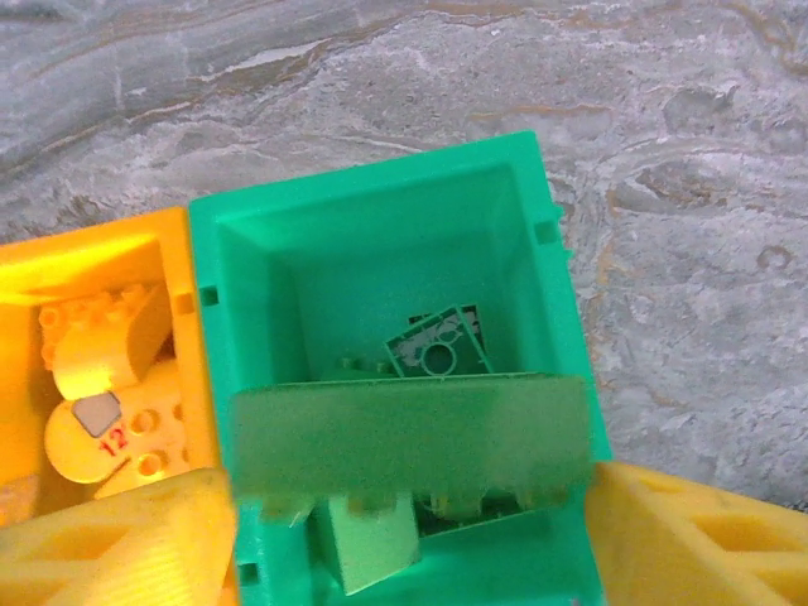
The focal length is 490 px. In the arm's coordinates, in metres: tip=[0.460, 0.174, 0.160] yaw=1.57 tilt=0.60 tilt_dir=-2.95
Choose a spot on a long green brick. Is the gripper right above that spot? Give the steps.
Long green brick: at (410, 436)
Spot straight below the gripper: (411, 490)
Error right in the picture ≈ 0.003 m
Error up in the picture ≈ 0.012 m
Picture right, in the arm's axes = (cos(yaw), sin(yaw)) = (cos(1.57), sin(1.57)) = (0.001, 1.000)
Picture up, in the arm's axes = (-sin(yaw), cos(yaw)) = (-1.000, 0.001)
Move = error right * picture right + error up * picture up = 0.003 * (0.001, 1.000) + 0.012 * (-1.000, 0.001) = (-0.012, 0.003) m
Goal = tip + move = (0.460, 0.174) + (-0.012, 0.003) = (0.448, 0.177) m
Length of the move = sqrt((-0.012)^2 + 0.003^2) = 0.012 m
Lined up (within 0.02 m)? 0.012 < 0.02, so yes
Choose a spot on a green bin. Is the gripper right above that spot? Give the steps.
Green bin: at (379, 240)
Spot straight below the gripper: (411, 490)
Error right in the picture ≈ -0.025 m
Error up in the picture ≈ 0.079 m
Picture right, in the arm's axes = (cos(yaw), sin(yaw)) = (cos(1.57), sin(1.57)) = (0.001, 1.000)
Picture up, in the arm's axes = (-sin(yaw), cos(yaw)) = (-1.000, 0.001)
Move = error right * picture right + error up * picture up = -0.025 * (0.001, 1.000) + 0.079 * (-1.000, 0.001) = (-0.079, -0.025) m
Goal = tip + move = (0.460, 0.174) + (-0.079, -0.025) = (0.381, 0.149) m
Length of the move = sqrt((-0.079)^2 + (-0.025)^2) = 0.083 m
Lined up (within 0.02 m)? 0.083 >= 0.02, so no
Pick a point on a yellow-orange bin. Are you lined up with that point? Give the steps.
Yellow-orange bin: at (89, 259)
Spot straight below the gripper: (411, 490)
Error right in the picture ≈ -0.124 m
Error up in the picture ≈ 0.066 m
Picture right, in the arm's axes = (cos(yaw), sin(yaw)) = (cos(1.57), sin(1.57)) = (0.001, 1.000)
Picture up, in the arm's axes = (-sin(yaw), cos(yaw)) = (-1.000, 0.001)
Move = error right * picture right + error up * picture up = -0.124 * (0.001, 1.000) + 0.066 * (-1.000, 0.001) = (-0.066, -0.124) m
Goal = tip + move = (0.460, 0.174) + (-0.066, -0.124) = (0.394, 0.050) m
Length of the move = sqrt((-0.066)^2 + (-0.124)^2) = 0.140 m
Lined up (within 0.02 m)? 0.140 >= 0.02, so no
